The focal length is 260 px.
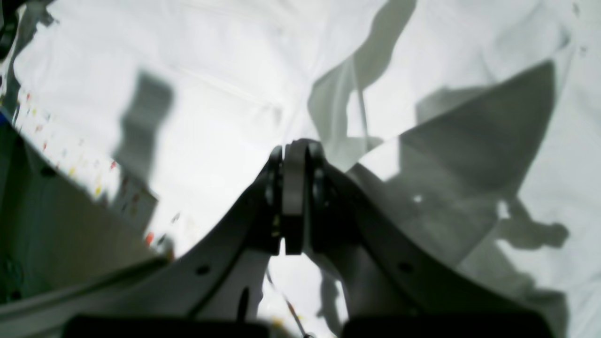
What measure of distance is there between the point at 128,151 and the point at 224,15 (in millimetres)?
189

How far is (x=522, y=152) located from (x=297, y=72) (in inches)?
7.36

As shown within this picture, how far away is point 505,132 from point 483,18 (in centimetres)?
8.9

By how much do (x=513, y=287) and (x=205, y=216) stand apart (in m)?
0.260

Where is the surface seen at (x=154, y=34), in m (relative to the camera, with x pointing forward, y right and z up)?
(0.284, -0.163, 0.150)

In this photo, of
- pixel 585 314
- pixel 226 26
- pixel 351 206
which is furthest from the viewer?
pixel 226 26

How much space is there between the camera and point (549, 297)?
171 millimetres

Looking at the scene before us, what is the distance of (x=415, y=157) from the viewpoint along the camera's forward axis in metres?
0.199

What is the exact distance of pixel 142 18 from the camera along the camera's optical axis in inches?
11.44

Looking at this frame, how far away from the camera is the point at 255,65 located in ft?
0.810

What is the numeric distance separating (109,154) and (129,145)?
0.037 m

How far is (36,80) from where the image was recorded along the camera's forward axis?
13.39 inches

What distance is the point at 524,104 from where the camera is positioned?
181 mm

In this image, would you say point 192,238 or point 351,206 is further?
point 192,238

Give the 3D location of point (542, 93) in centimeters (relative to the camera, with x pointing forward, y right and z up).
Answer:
(17.8, 16.9, 5.3)

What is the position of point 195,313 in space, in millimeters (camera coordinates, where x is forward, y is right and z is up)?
(48, -20, -27)

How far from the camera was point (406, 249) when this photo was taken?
0.063m

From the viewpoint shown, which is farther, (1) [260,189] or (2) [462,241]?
(2) [462,241]

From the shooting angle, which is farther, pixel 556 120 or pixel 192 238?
pixel 192 238

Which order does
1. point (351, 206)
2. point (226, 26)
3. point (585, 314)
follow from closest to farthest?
point (351, 206), point (585, 314), point (226, 26)

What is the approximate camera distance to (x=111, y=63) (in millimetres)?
309

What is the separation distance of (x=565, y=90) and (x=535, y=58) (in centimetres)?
3.0

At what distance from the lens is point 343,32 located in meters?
0.229
